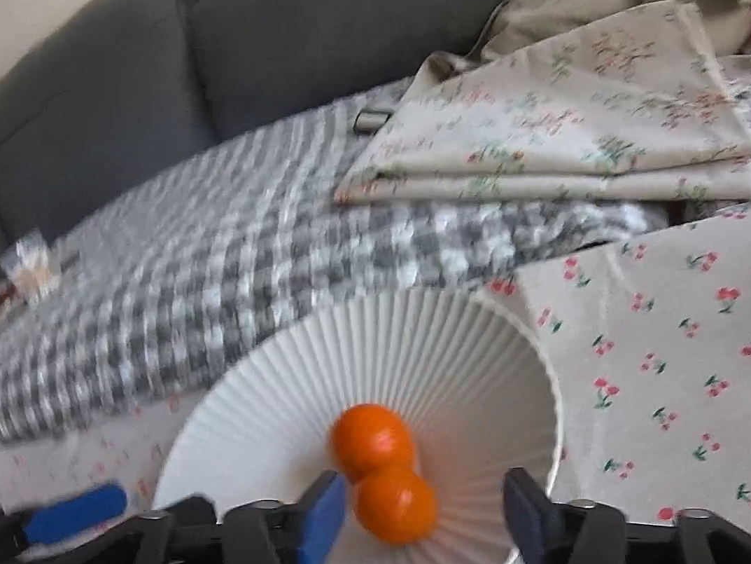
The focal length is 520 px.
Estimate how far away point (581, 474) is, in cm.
22.8
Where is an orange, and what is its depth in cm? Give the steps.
Location: (394, 501)
Endpoints: (363, 478), (429, 532)
Size in pixels = sqrt((429 - 363)**2 + (532 - 478)**2) = 85 px
Actual size ~ 3.8 cm
Depth = focal length * actual size / size in pixels = 520 * 3.8 / 85 = 23.2 cm
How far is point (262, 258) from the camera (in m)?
0.385
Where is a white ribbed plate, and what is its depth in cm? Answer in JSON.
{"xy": [467, 378], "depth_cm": 26.1}
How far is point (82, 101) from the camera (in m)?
0.752
